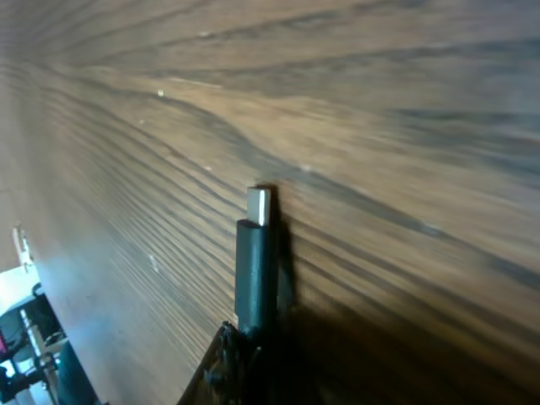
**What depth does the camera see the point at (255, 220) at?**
8.2cm

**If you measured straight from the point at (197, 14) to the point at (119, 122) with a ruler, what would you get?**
6.8cm

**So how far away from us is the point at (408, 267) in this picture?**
6.2cm

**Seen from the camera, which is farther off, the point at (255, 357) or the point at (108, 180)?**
the point at (108, 180)

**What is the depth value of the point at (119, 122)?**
14.0cm

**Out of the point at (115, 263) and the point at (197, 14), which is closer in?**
the point at (197, 14)

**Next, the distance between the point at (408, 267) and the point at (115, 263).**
17.8cm

